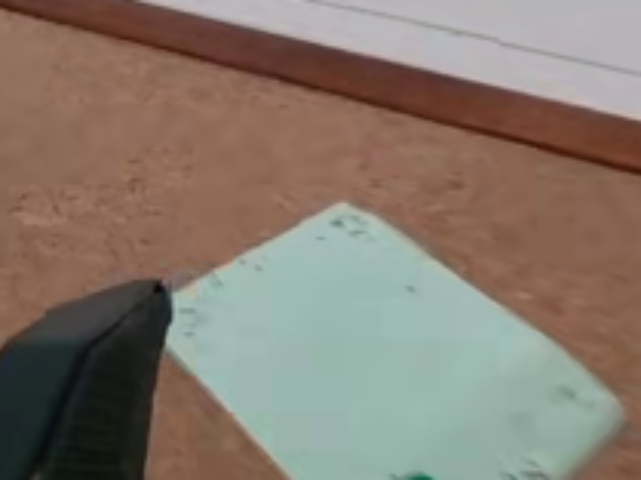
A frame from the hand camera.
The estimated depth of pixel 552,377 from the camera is 167 millimetres.
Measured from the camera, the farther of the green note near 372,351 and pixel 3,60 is pixel 3,60.
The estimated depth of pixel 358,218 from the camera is 200 millimetres.
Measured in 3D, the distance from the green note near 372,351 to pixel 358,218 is 38 millimetres.
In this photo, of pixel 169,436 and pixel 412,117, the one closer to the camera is pixel 169,436.
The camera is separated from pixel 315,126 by 228 millimetres.
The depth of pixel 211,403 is 164 millimetres.
